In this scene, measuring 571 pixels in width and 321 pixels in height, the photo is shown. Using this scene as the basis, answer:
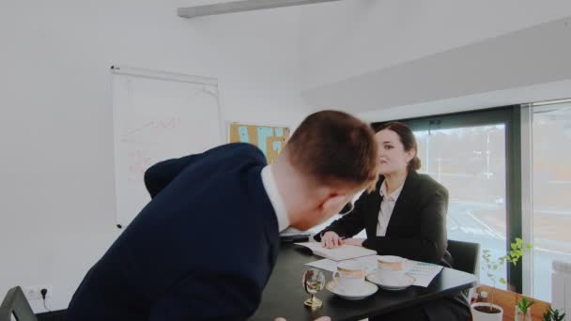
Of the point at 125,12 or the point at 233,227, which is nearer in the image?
the point at 233,227

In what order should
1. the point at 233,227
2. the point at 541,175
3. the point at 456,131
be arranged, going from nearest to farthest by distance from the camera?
the point at 233,227, the point at 541,175, the point at 456,131

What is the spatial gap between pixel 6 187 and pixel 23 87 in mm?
693

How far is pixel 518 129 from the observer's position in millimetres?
2543

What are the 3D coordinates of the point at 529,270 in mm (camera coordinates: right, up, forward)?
(1735, -785, 2520)

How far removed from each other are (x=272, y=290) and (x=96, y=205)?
2.08m

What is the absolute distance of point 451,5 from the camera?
2.15 metres

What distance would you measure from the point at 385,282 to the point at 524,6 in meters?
1.63

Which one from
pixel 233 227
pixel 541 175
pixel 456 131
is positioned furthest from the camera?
pixel 456 131

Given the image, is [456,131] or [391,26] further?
[456,131]

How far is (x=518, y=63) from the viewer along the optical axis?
1941 mm

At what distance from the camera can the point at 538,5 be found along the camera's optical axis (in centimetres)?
175

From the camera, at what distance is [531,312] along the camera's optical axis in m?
2.21

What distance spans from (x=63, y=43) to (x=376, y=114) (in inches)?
102

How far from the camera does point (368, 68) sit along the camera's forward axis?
2.79 meters

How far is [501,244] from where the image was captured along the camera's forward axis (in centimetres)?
270

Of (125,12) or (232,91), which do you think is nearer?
(125,12)

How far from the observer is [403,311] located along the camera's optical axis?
4.58 ft

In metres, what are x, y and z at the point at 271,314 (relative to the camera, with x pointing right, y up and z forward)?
(-0.04, -0.42, 0.97)

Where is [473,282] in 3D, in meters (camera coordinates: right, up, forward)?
(0.67, -0.44, 1.27)

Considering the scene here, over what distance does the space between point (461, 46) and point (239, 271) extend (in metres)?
2.05

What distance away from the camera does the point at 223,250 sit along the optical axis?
618mm

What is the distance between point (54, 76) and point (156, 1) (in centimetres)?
100
